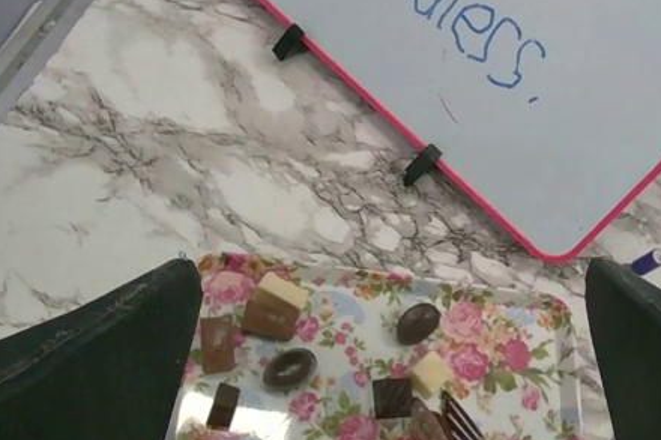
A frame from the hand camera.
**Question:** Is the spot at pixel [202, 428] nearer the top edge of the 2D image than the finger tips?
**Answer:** No

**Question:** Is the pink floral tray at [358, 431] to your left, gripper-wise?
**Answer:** Yes

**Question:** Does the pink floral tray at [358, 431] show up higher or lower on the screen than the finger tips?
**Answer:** Lower

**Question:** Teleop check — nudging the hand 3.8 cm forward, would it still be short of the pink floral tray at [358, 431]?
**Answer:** Yes

